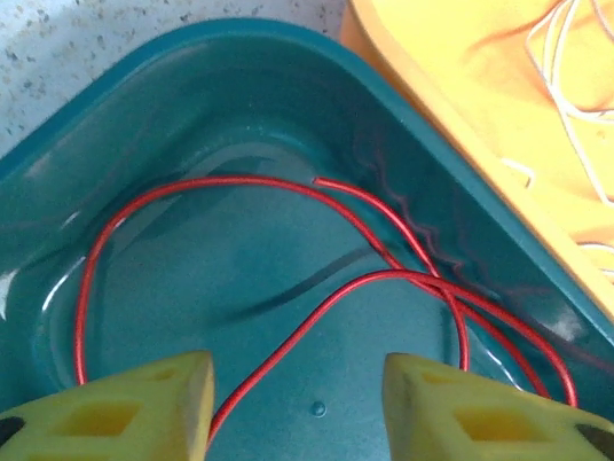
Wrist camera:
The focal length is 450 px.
- Camera-wise, the point at 236,142 or the point at 88,86, which is closer?
- The point at 88,86
- Camera-wise, the point at 201,59 or the point at 230,122, which is closer?
- The point at 201,59
- Based on this photo, what's the distance between the point at 383,448 and the point at 88,86? A rough figure will do.
- About 163mm
- Distance of the point at 383,448 from the lens? A rough figure will do.
- About 177mm
